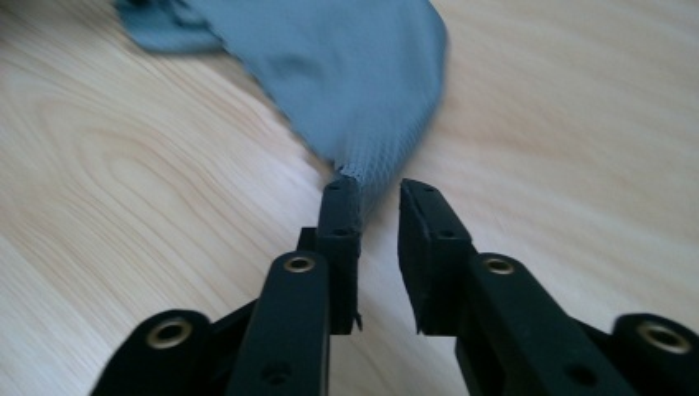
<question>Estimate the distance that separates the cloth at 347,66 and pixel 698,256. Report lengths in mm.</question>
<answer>Approx. 171 mm</answer>
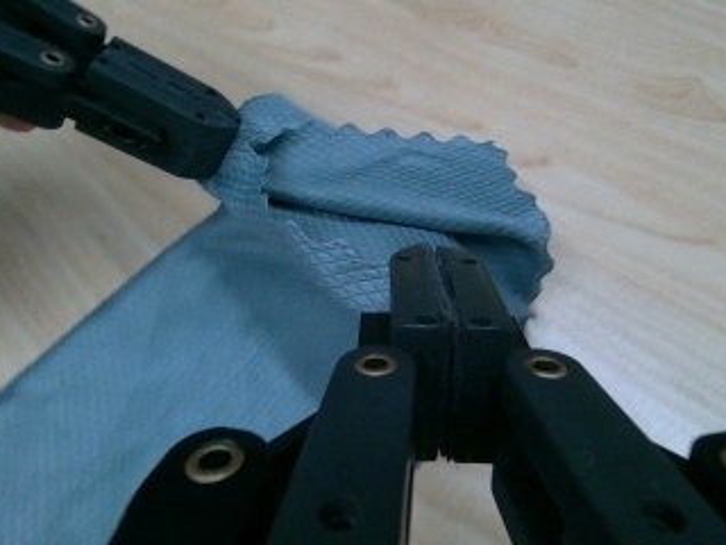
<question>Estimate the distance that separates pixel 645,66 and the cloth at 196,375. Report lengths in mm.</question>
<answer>Approx. 225 mm</answer>
